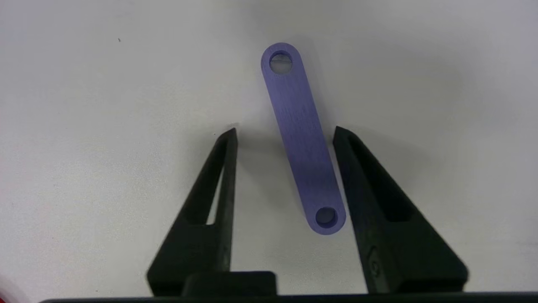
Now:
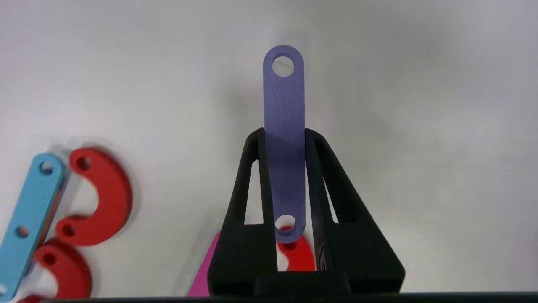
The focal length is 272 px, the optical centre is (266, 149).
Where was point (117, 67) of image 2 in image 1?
out of view
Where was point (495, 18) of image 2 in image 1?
[488, 54]
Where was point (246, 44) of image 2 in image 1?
[157, 124]
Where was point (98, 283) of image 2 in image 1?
out of view
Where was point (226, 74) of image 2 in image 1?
[135, 165]
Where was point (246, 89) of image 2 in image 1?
[164, 182]
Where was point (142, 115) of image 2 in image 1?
[31, 228]
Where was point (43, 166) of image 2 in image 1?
out of view
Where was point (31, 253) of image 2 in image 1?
out of view
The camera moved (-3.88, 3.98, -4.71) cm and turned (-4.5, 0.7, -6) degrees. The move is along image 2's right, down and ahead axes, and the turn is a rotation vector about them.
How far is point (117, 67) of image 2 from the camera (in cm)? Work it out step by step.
Match in image 1: out of view, so can't triangulate
Depth by eye ≈ 17.9 cm
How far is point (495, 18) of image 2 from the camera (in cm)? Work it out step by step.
Match in image 1: (488, 54)
Lens distortion: small
With the camera's turn undone = (488, 54) rotated by (4.5, -0.7, 6) degrees = (498, 55)
Disparity in y = 55 - 18 = 37 px
Pixels from centre = 55 - 149 = -94 px
Depth = (focal length × move down - pixels from centre × move ahead) / disparity = (272 × 3.98 - (-94) × (-4.71)) / 37 = (1082.56 - 442.74) / 37 = 639.82 / 37 = 17.3 cm
